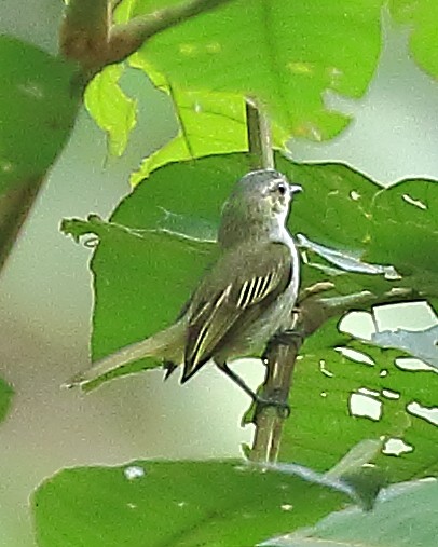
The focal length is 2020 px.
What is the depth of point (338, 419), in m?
0.52
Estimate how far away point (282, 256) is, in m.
0.60
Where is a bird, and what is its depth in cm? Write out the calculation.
Position in the image: (231, 289)
Endpoints: (166, 375), (300, 186)
Size in the image = √((300 - 166)² + (375 - 186)²) = 232 px
Actual size ≈ 6.6 cm
Depth = focal length × actual size / size in the image = 2020 × 6.6 / 232 = 57.5 cm
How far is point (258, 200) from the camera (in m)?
0.62
